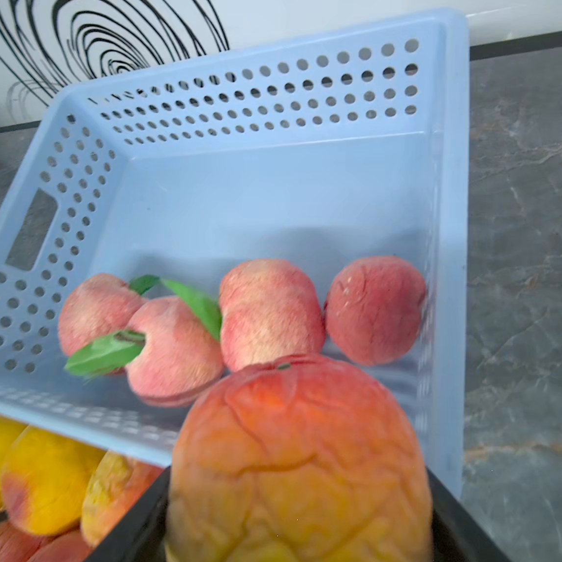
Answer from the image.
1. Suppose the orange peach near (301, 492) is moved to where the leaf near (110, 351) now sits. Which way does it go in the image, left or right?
Left.
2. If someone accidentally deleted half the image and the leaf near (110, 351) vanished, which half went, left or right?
Left.
